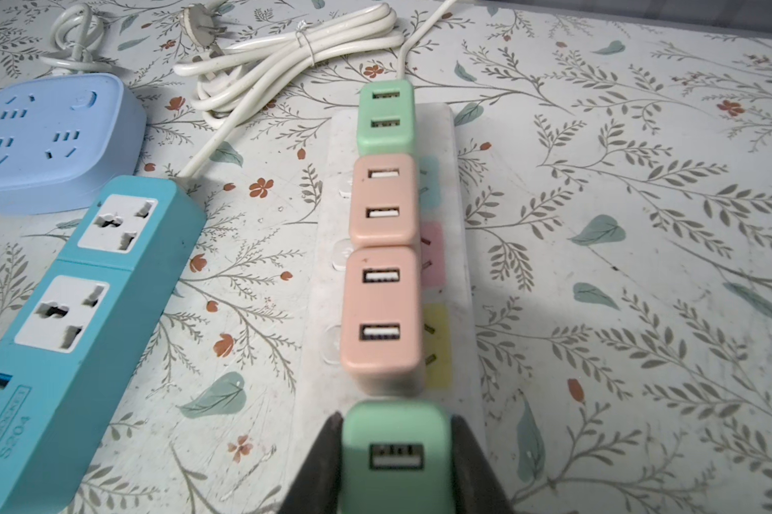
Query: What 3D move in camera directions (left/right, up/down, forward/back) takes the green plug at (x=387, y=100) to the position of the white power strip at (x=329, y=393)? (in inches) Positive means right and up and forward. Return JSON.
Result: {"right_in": -0.9, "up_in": -4.7, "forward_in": -0.5}
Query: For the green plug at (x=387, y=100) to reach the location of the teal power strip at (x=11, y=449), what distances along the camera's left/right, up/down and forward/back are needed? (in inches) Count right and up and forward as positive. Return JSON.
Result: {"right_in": -6.1, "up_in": -5.5, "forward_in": -0.5}
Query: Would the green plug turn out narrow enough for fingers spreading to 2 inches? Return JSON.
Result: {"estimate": true}
